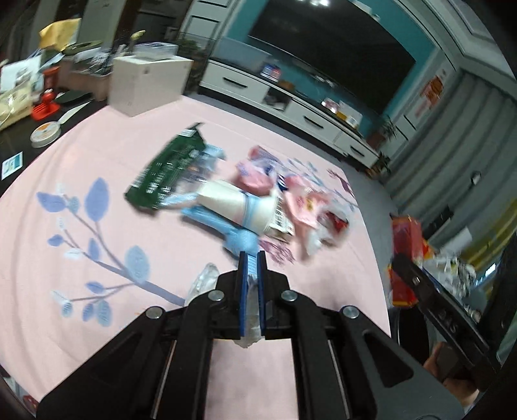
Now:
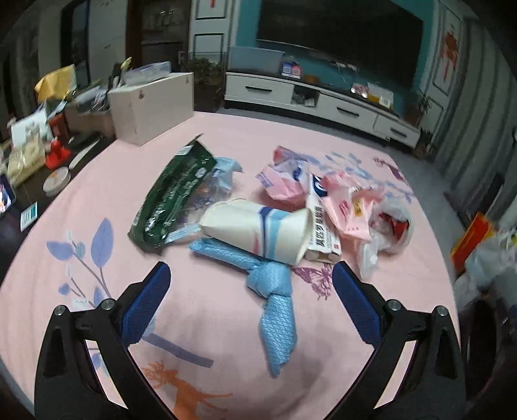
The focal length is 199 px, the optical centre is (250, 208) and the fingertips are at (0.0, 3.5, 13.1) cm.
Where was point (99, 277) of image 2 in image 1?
[94, 230]
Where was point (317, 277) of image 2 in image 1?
[274, 249]
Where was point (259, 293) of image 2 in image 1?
[234, 254]
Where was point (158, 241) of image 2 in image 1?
[155, 203]
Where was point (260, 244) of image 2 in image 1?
[242, 216]
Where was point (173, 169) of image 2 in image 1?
[176, 146]
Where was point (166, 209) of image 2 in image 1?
[165, 177]
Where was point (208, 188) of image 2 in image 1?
[196, 167]
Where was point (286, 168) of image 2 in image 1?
[260, 164]
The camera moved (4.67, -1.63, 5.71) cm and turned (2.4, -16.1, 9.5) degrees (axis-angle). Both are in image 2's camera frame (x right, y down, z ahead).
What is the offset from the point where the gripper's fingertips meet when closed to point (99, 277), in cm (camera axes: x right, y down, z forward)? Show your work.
Match in image 1: (94, 230)
Lens distortion: too large to triangulate
Depth: about 15.9 cm
Right of the camera: about -16.4 cm
Down from the camera: about 7.5 cm
Offset = (right, down, depth) - fingertips = (-16.4, 7.5, 15.9) - (0.0, 3.5, 13.1) = (-16.4, 4.0, 2.8) cm
Between the fingers? no
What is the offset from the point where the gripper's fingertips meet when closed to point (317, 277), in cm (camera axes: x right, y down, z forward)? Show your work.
Match in image 1: (274, 249)
Lens distortion: too large to triangulate
Depth: about 19.4 cm
Right of the camera: about 7.2 cm
Down from the camera: about 7.4 cm
Offset = (right, down, depth) - fingertips = (7.2, 7.4, 19.4) - (0.0, 3.5, 13.1) = (7.2, 3.9, 6.3) cm
Between the fingers? no
